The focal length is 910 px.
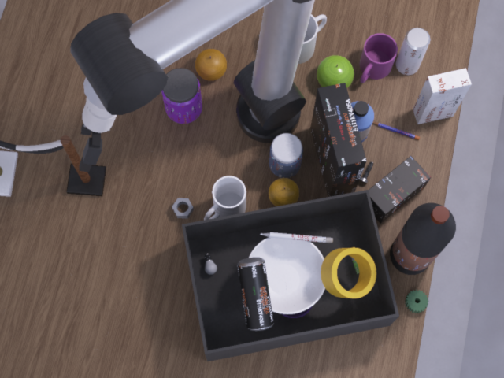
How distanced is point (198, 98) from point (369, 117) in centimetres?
36.0

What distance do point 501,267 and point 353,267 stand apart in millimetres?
677

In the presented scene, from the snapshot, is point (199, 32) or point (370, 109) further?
point (370, 109)

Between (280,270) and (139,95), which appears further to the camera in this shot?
(280,270)

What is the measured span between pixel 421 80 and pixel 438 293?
34.82 inches

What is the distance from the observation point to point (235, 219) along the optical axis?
5.992 feet

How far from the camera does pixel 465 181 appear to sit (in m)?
2.808

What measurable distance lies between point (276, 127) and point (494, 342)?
85.0cm

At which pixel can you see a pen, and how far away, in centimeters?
[298,237], 182.2 centimeters

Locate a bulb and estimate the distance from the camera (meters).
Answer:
(209,264), 1.876 meters

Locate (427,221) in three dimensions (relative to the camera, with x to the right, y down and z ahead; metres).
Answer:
(0.317, 0.059, 1.646)

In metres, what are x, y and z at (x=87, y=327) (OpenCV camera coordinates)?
(-0.336, 0.284, 1.863)

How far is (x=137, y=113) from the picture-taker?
200.6 cm

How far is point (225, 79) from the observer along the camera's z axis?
2031 millimetres

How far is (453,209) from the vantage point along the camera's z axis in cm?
278.2

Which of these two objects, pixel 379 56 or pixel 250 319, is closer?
pixel 250 319

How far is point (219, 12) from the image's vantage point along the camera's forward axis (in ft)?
4.537

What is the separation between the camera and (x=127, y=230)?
1925 mm

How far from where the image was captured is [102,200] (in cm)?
194.5
